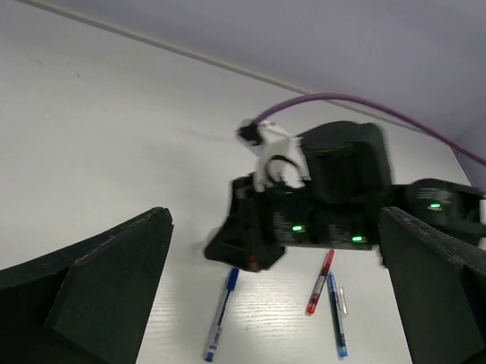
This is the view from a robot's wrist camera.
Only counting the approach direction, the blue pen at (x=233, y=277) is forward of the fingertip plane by 9.6 cm.
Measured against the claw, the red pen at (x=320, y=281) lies right.
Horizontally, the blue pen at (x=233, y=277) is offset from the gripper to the left.
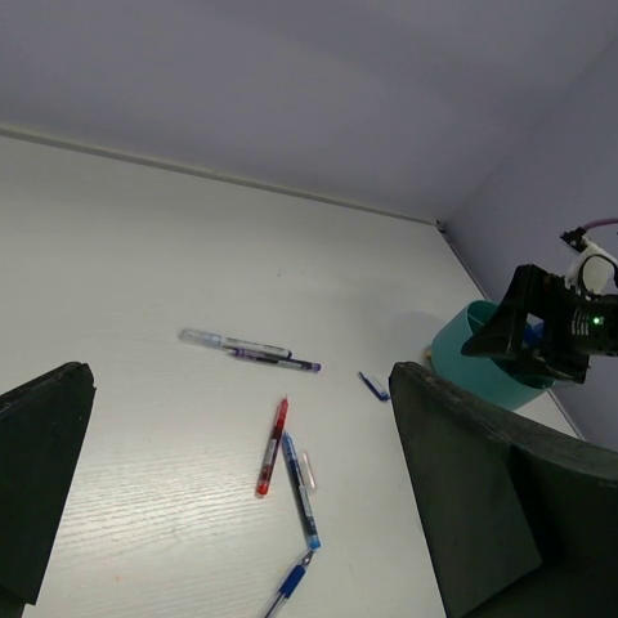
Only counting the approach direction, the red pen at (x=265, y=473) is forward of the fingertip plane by 10.5 cm.
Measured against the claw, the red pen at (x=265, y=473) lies right.
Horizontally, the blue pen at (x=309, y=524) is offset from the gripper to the right.
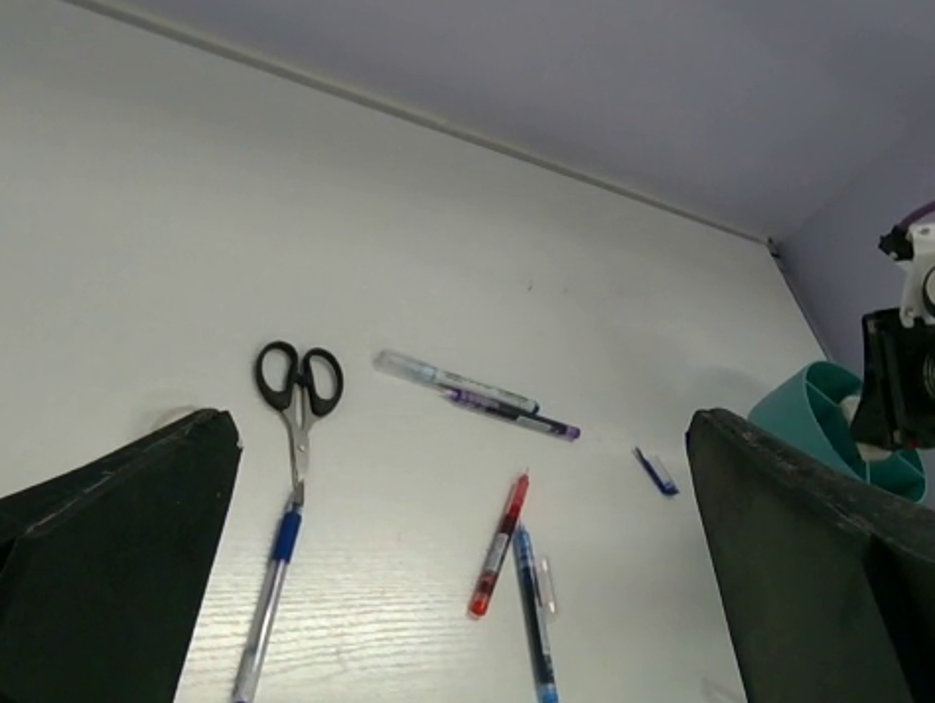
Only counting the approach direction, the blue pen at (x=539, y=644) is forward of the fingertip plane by 7.2 cm.
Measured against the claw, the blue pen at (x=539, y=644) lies right.
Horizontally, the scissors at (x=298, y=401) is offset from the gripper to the left.
